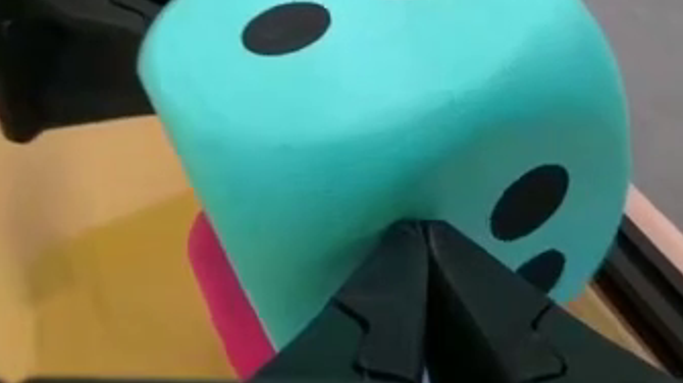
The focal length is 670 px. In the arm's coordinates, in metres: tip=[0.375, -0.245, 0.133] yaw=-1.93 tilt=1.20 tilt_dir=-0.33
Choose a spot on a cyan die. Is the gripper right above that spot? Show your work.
Cyan die: pixel (382, 76)
Where the gripper would land: (424, 244)
Gap right in the picture ≈ -0.005 m
Gap up in the picture ≈ 0.015 m
Picture right, in the arm's axes = (cos(yaw), sin(yaw)) = (cos(-1.93), sin(-1.93)) = (-0.352, -0.936)
Picture up, in the arm's axes = (-sin(yaw), cos(yaw)) = (0.936, -0.352)
Move = gap right · picture right + gap up · picture up = -0.005 · (-0.352, -0.936) + 0.015 · (0.936, -0.352) = (0.016, -0.001) m
Target = tip + move = (0.375, -0.245) + (0.016, -0.001) = (0.391, -0.246) m
Distance to move = √(0.016² + (-0.001)²) = 0.016 m
Lined up (within 0.02 m)? 0.016 < 0.02, so yes
